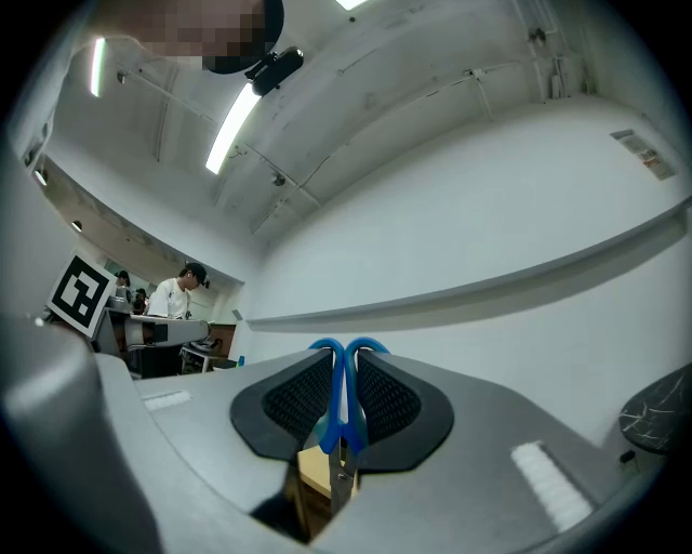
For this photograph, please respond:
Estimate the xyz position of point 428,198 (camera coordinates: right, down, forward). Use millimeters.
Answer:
(585, -522, 1047)

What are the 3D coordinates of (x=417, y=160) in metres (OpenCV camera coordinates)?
(0.671, -1.051, 1.310)

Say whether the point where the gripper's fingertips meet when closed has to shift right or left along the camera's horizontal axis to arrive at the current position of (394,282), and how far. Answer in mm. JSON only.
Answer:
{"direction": "right", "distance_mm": 285}

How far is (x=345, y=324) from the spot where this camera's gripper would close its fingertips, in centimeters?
118.7

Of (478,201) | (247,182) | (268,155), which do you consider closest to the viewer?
(478,201)

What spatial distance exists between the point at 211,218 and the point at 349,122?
2663 mm

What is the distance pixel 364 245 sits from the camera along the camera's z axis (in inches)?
49.95

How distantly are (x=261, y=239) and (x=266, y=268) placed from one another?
31.72 inches

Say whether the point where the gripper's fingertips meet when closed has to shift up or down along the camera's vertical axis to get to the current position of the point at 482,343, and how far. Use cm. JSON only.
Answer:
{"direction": "down", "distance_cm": 30.2}

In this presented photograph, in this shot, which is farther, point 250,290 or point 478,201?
point 250,290

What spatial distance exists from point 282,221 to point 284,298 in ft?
4.74

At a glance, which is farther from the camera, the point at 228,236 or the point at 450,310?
the point at 228,236

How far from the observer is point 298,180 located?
191.6cm

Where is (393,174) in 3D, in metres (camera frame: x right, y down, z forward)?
(0.454, -0.958, 1.455)

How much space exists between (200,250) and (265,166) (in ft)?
5.45

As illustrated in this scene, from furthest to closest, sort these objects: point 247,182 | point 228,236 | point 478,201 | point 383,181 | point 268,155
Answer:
point 228,236
point 247,182
point 268,155
point 383,181
point 478,201

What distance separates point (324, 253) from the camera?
1588 mm

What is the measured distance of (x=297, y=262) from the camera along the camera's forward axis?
6.225 feet

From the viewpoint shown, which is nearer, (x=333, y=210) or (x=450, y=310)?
(x=450, y=310)

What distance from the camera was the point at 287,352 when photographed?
1.55m

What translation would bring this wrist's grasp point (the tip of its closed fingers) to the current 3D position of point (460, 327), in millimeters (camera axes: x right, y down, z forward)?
(598, 242, 625)

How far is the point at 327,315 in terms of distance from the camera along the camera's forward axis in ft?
4.44

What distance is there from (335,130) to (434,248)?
172.5 cm

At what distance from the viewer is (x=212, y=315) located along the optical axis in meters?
4.87

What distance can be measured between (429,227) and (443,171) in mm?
572

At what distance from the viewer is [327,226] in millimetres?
1813

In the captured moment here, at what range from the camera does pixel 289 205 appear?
2220 mm
